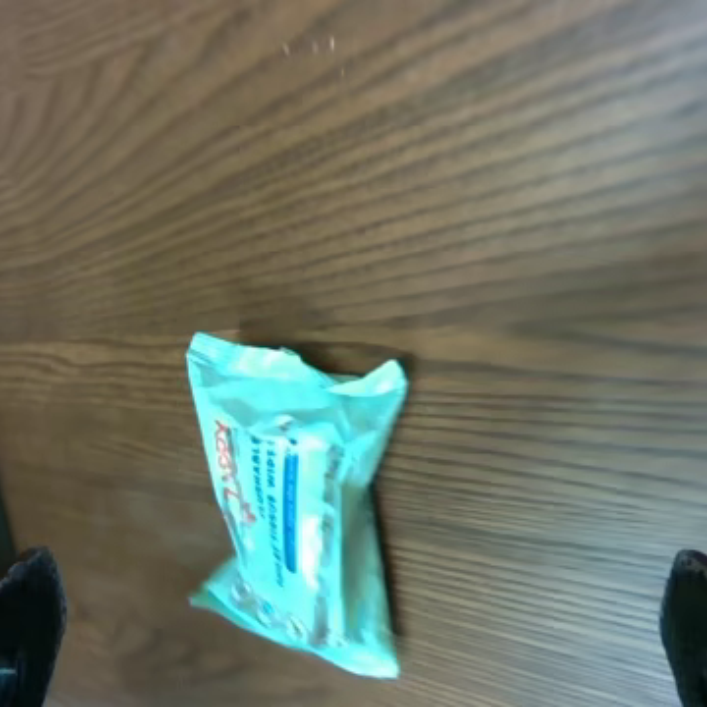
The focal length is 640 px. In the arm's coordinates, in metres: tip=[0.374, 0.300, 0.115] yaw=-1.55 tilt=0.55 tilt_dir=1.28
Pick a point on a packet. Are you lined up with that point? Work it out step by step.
Packet: pixel (297, 421)
Spot straight below the gripper: (561, 373)
Gap right in the image ≈ -0.078 m
Gap up in the image ≈ -0.022 m
Image right, in the arm's axes = (cos(yaw), sin(yaw)) = (cos(-1.55), sin(-1.55)) = (0.021, -1.000)
Image up, in the arm's axes = (-sin(yaw), cos(yaw)) = (1.000, 0.021)
Move = gap right × image right + gap up × image up = -0.078 × (0.021, -1.000) + (-0.022) × (1.000, 0.021) = (-0.024, 0.078) m
Goal = tip + move = (0.374, 0.300) + (-0.024, 0.078) = (0.350, 0.378) m
Length of the move = √((-0.024)² + 0.078²) = 0.082 m
Lined up (within 0.02 m)? 0.082 ≥ 0.02, so no
